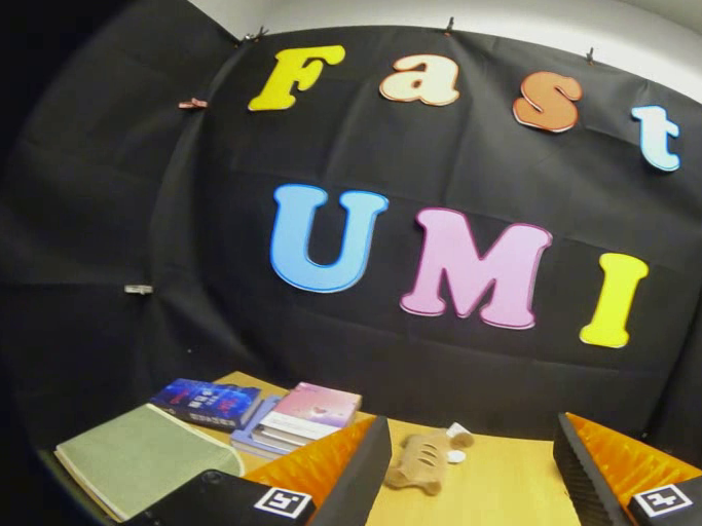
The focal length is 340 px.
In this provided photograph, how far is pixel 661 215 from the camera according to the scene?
0.656m

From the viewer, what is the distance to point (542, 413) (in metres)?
0.745

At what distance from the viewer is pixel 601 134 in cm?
71.5

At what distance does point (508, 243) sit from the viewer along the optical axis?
0.790 meters

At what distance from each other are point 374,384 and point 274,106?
3.527 feet

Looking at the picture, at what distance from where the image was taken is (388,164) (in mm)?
905

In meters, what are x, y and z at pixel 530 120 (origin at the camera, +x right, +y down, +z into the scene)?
(0.464, -0.482, 0.781)

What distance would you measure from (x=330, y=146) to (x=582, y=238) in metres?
0.784

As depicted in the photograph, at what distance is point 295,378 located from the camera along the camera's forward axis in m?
0.985

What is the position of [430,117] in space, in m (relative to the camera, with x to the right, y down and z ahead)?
(0.189, -0.479, 0.870)

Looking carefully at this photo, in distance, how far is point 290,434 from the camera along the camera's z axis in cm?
58.4

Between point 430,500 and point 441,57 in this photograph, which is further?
point 441,57

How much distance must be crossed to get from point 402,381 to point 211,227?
829mm

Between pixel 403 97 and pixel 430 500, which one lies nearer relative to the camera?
pixel 430 500

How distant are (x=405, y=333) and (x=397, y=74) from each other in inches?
35.44

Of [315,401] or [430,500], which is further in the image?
[315,401]

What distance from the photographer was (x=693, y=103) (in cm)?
59.7

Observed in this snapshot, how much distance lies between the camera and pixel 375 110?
0.927m

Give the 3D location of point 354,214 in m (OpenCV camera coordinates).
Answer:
(0.004, -0.152, 0.928)

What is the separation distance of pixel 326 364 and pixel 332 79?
101.8 centimetres

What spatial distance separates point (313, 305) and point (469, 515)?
2.344ft
